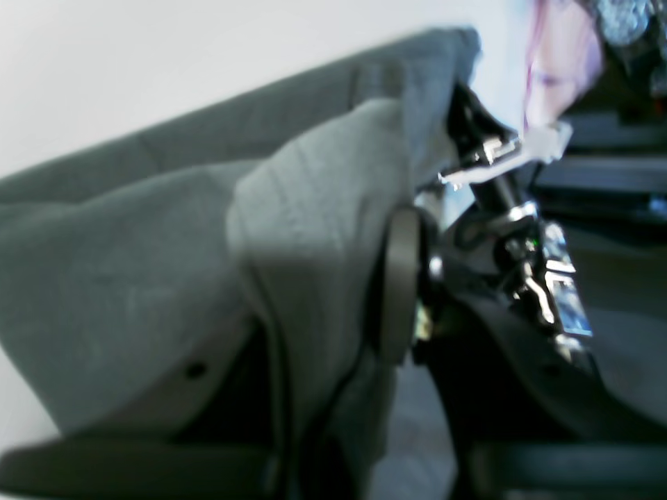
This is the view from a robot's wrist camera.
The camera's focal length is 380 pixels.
Operator: What's the camera depth reading for the point at 37,428 (inches)?
Robot: 6.9
Operator: Does the camera see the point at 110,51 from a shorter distance than the point at 521,147?
Robot: Yes
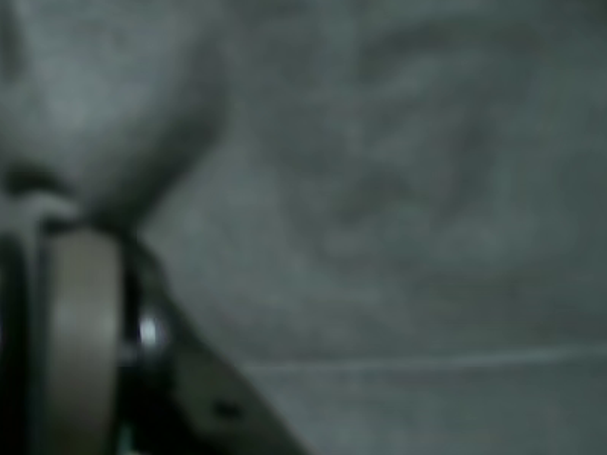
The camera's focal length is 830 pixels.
Operator: What's the camera depth reading for the point at 460,227 (inches)?
Robot: 5.4
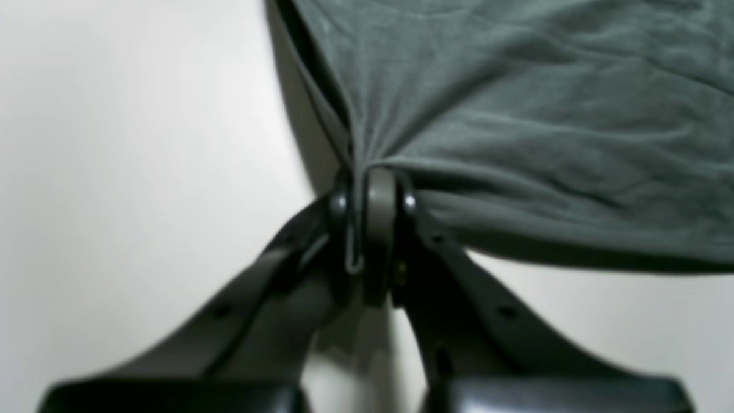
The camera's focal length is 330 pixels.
Operator: What's the camera depth reading for the point at 546,408 (inches)?
Robot: 1.5
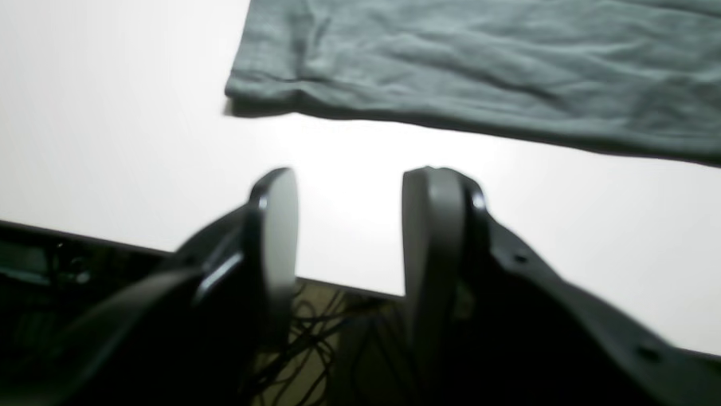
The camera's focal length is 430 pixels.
Operator: What's the camera depth reading for the point at 173,28 (inches)?
Robot: 8.8
